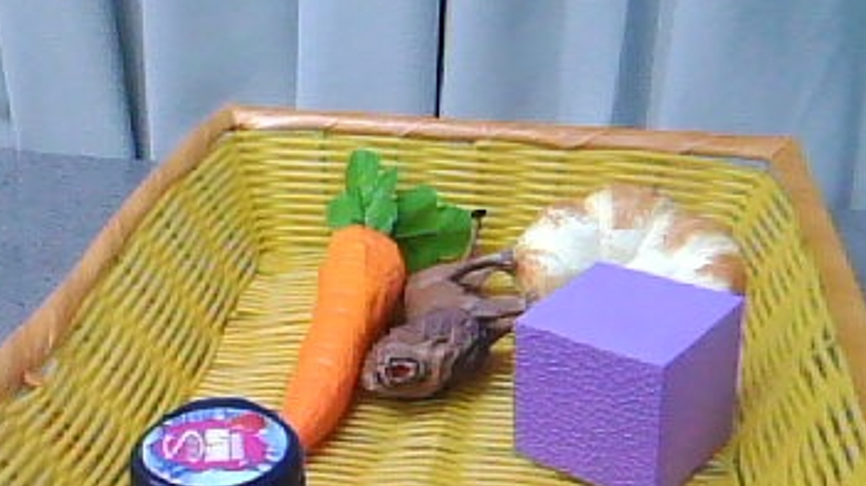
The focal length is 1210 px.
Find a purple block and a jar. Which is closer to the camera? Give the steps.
Purple block: at (627, 354), depth ~ 41.1 cm
Jar: at (220, 465), depth ~ 32.2 cm
Comparison: 32.2 < 41.1
Closer: jar
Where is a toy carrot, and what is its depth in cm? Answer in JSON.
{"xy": [391, 230], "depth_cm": 55.9}
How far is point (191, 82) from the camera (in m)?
0.763
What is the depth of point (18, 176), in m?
0.763
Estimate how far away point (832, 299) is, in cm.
43.6
